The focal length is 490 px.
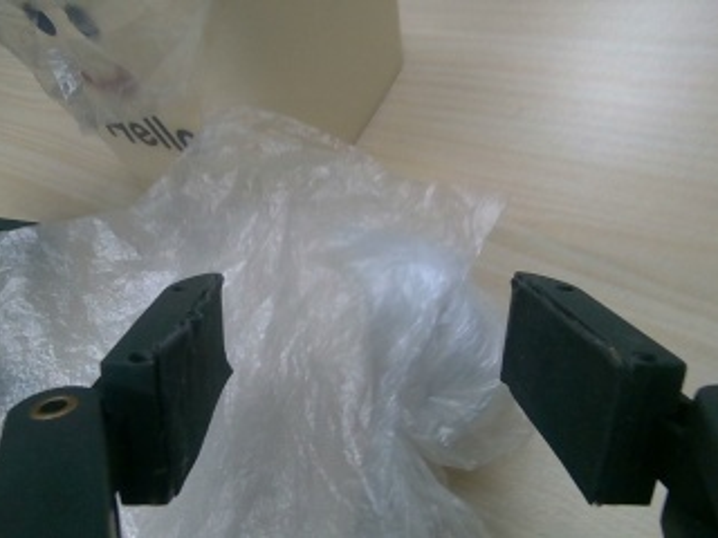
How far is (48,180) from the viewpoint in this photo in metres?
0.306

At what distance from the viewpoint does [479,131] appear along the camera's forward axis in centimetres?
24.5

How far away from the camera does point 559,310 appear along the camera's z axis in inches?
3.38

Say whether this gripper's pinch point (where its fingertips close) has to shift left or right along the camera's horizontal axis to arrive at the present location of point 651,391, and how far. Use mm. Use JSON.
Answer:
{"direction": "right", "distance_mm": 40}

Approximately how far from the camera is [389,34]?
26.0cm

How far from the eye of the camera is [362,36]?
23.4cm

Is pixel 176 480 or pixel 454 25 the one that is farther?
pixel 454 25

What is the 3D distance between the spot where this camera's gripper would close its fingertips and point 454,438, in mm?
67

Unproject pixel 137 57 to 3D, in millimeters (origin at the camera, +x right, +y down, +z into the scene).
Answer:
(-80, -77, 170)

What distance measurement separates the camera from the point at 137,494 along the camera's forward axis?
0.068 metres

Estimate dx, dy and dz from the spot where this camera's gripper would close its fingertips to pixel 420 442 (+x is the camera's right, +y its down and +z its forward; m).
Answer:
(0.019, 0.047, 0.038)

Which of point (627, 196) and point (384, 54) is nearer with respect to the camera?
point (627, 196)

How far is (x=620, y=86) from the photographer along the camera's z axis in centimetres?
24.2

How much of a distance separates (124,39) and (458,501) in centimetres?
19.1

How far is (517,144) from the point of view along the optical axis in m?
0.235

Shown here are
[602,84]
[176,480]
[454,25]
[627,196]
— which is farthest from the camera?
[454,25]

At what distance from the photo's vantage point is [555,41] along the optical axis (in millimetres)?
271

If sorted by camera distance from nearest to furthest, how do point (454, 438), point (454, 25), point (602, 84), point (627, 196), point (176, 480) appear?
point (176, 480)
point (454, 438)
point (627, 196)
point (602, 84)
point (454, 25)

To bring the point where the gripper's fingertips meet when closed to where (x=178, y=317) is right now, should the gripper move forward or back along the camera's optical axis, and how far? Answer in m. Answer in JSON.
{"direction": "back", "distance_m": 0.034}

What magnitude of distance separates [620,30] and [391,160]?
141 mm

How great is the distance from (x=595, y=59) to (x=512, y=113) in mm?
54

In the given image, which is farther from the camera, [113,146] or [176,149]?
[113,146]

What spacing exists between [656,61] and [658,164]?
6.9 cm

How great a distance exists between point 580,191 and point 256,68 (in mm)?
142

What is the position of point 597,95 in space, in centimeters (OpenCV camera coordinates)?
(11.4, -8.3, 24.2)

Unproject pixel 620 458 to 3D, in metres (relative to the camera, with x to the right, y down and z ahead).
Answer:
(0.037, 0.027, 0.073)

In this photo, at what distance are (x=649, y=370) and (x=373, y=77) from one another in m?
0.222
